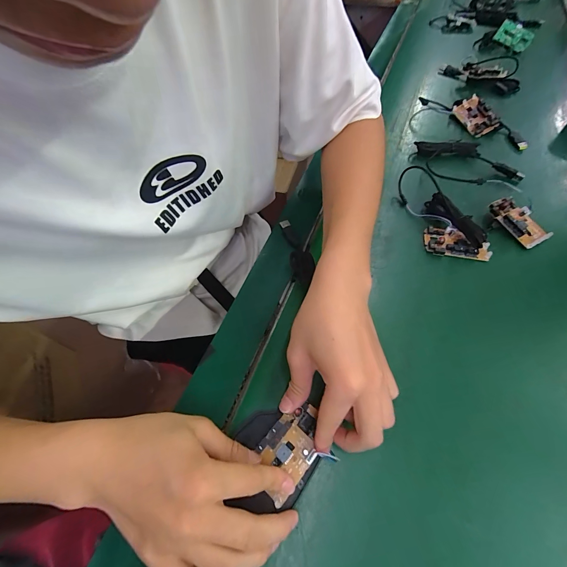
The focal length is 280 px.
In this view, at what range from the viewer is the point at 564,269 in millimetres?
385

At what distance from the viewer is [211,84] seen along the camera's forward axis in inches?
8.73

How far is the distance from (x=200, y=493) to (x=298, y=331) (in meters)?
0.133

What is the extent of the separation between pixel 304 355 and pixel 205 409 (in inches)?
4.64

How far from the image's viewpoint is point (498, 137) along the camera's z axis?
1.759 ft

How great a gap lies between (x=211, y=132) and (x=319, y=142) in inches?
5.35

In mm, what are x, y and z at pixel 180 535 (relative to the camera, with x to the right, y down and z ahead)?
(-66, 162, 183)

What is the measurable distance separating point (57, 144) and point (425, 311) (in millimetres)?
418

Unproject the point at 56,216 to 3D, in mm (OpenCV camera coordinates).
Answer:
(-156, -46, 196)

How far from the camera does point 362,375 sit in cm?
21.2

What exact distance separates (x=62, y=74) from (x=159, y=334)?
37.1 centimetres

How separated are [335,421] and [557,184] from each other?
0.569 meters

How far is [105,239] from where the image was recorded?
0.230 metres

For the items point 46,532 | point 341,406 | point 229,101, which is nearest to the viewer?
point 341,406

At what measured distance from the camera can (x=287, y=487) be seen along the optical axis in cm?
23.7

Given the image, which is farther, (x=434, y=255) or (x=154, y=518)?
(x=434, y=255)

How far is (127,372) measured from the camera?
107.2cm

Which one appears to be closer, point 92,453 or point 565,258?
point 92,453

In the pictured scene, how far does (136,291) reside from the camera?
1.108ft

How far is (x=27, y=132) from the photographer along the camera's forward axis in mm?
158

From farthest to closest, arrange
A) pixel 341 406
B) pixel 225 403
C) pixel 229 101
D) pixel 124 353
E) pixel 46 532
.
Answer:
pixel 124 353 → pixel 46 532 → pixel 225 403 → pixel 229 101 → pixel 341 406

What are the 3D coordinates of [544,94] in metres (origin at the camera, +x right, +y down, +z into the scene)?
(0.747, -0.540, 0.816)

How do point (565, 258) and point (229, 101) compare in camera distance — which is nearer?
point (229, 101)
